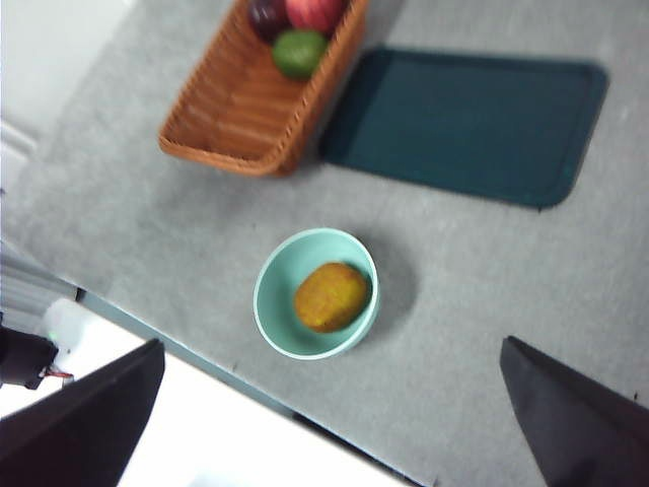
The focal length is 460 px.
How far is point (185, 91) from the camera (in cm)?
56.7
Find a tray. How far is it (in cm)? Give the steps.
Pixel: (466, 122)
Opposite edges: (346, 89), (589, 141)
Apparent span = sqrt((589 - 346)^2 + (141 - 89)^2) = 249 px
True span ≈ 26.7 cm
Distance = focal length * true span / apparent span = 460 * 26.7 / 249 = 49.3 cm
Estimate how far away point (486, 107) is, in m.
0.466
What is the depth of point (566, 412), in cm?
9.3
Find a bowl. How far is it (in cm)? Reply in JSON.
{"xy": [279, 294], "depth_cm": 44.6}
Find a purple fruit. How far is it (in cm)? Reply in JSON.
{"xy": [266, 15], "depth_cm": 56.1}
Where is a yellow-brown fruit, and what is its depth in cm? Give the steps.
Pixel: (332, 296)
Opposite edges: (303, 325), (358, 269)
Apparent span = sqrt((358 - 303)^2 + (325 - 269)^2) = 78 px
True span ≈ 7.2 cm
Distance = focal length * true span / apparent span = 460 * 7.2 / 78 = 42.5 cm
